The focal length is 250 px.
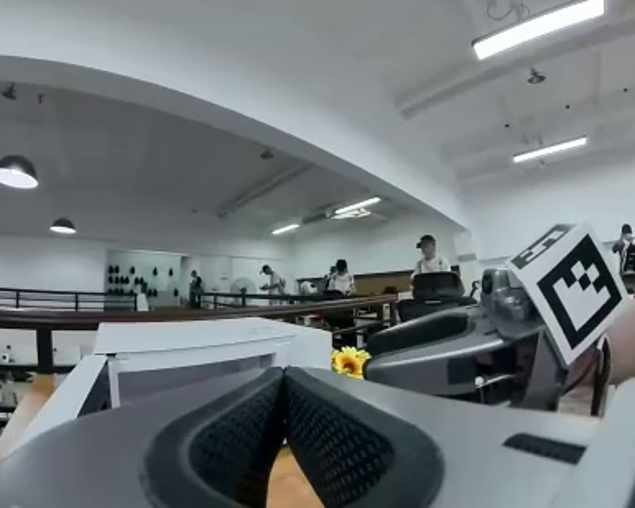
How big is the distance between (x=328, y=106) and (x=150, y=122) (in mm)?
2569

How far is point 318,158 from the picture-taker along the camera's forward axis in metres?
1.874

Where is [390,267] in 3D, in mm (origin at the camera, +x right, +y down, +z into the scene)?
(1711, 310, 5761)

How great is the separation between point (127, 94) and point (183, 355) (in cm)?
137.0

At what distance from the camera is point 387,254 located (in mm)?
5832

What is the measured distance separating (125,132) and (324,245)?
15.798 ft

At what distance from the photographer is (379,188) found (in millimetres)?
2544

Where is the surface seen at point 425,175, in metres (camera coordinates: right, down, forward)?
(1.539, -1.102, 3.334)

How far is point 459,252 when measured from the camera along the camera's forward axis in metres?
4.926

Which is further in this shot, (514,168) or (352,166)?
(514,168)

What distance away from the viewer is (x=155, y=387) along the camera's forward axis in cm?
44.2

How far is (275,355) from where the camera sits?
0.455 meters

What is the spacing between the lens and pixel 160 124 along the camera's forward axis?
9.136ft

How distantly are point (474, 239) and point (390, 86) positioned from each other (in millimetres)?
3478

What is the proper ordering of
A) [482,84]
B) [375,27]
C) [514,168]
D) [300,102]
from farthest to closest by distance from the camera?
1. [514,168]
2. [482,84]
3. [375,27]
4. [300,102]

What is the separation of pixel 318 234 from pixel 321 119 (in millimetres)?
4508

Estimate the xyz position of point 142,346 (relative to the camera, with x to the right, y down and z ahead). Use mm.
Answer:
(-263, 144, 311)

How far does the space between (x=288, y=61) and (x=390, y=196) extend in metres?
1.771

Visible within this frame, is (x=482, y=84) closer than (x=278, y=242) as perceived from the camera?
Yes

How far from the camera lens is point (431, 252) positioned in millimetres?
3529

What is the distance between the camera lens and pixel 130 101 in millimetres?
959

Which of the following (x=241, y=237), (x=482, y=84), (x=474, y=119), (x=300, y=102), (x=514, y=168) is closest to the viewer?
(x=300, y=102)

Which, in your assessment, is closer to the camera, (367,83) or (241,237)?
(367,83)
